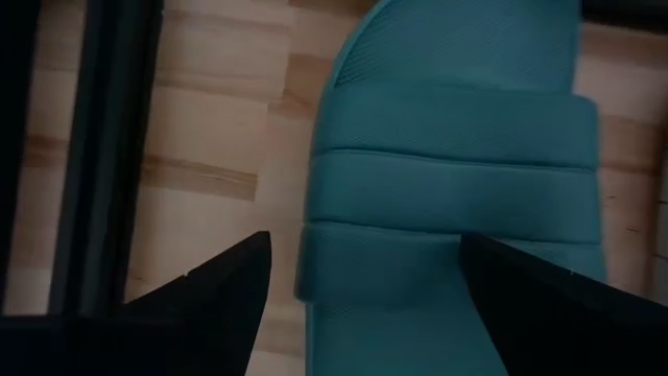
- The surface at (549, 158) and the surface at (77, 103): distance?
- Roughly 17.7 centimetres.
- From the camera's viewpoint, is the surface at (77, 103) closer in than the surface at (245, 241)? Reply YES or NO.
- NO
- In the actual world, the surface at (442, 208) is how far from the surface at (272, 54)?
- 10.4 centimetres
